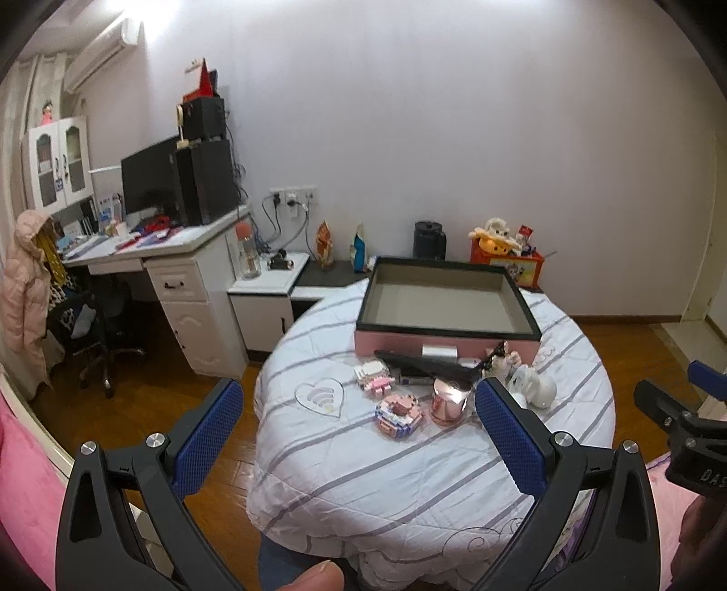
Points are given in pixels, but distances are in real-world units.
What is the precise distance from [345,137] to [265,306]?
2.814ft

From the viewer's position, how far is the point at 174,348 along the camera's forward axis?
1481 mm

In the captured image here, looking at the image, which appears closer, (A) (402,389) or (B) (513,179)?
(A) (402,389)

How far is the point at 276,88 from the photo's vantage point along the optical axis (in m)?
1.018

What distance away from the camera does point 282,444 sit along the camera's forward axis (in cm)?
29.4

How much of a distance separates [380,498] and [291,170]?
135.8 cm

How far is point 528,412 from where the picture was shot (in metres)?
0.077

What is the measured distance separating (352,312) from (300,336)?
10.9cm

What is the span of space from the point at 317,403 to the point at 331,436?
5.3 cm

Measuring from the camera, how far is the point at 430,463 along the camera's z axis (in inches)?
10.27

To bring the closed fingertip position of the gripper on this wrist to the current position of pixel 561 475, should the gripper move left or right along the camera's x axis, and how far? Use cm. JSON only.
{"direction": "right", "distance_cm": 5.2}

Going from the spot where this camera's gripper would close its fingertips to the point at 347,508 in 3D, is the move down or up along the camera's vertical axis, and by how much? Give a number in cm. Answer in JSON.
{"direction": "down", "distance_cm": 17.7}

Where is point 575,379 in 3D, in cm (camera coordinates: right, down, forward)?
(34.2, 12.6, 32.7)

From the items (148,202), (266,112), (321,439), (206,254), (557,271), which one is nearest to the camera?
(321,439)

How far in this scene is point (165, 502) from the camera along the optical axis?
0.040 meters

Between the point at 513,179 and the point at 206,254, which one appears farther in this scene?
the point at 513,179

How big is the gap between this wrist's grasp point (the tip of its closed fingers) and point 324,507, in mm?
213

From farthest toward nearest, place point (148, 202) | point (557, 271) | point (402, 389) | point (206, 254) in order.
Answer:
point (557, 271), point (148, 202), point (206, 254), point (402, 389)

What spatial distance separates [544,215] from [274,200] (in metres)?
1.427

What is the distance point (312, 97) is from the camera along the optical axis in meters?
1.044

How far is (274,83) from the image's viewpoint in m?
1.002

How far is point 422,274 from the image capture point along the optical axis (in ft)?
1.905

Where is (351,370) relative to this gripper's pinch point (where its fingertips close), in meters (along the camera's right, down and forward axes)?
(-0.007, 0.067, 0.259)

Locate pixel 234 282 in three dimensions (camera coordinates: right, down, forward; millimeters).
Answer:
(-577, -81, 1232)

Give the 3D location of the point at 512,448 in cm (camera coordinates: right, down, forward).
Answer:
(5.0, 4.8, 7.1)

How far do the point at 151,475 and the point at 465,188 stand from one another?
142.1 centimetres

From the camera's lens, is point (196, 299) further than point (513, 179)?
No
